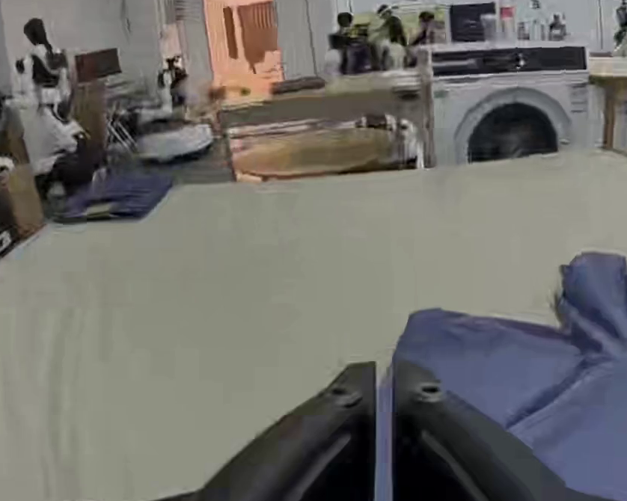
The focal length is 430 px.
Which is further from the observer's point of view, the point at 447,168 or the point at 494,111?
the point at 494,111

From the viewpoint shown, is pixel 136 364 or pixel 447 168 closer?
pixel 136 364

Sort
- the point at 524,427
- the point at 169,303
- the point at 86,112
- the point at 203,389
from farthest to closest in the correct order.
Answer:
1. the point at 86,112
2. the point at 169,303
3. the point at 203,389
4. the point at 524,427

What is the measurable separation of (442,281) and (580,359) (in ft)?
0.758

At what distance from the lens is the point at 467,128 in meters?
1.354

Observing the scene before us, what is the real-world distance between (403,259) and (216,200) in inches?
21.30

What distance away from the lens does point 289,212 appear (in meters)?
0.891

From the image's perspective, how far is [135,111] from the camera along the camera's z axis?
3.620 metres

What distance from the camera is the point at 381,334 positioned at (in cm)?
49.7

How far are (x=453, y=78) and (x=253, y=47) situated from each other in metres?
5.506

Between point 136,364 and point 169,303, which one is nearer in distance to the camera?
point 136,364

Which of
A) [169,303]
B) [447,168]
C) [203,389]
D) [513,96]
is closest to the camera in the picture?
[203,389]

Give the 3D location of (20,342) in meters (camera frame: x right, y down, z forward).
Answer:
(-0.434, 0.152, 0.540)

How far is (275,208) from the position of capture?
0.921 metres

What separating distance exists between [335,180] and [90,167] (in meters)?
3.012

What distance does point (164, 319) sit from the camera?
579 mm

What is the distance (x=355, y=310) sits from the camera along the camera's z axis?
1.789 ft

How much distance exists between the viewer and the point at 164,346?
0.523 meters

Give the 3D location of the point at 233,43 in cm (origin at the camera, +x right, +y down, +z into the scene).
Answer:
(-132.1, -311.9, 598.0)

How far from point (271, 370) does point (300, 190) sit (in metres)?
0.612

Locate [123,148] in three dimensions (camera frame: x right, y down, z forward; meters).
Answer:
(-2.083, -1.027, 4.283)

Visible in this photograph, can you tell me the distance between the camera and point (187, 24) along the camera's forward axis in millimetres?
5731

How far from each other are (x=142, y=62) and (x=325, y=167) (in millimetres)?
5060
